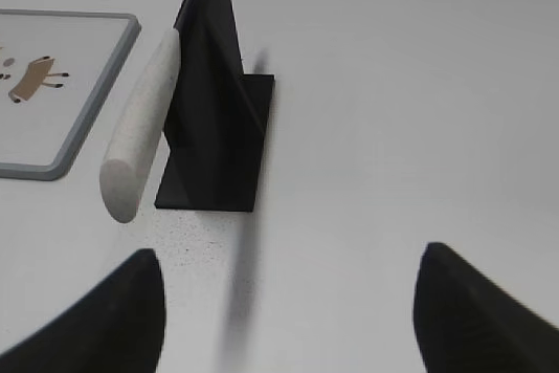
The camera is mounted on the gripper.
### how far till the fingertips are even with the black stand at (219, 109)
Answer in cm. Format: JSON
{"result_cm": 28.4}

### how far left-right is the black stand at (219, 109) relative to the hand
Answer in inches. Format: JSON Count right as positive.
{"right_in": -2.0}

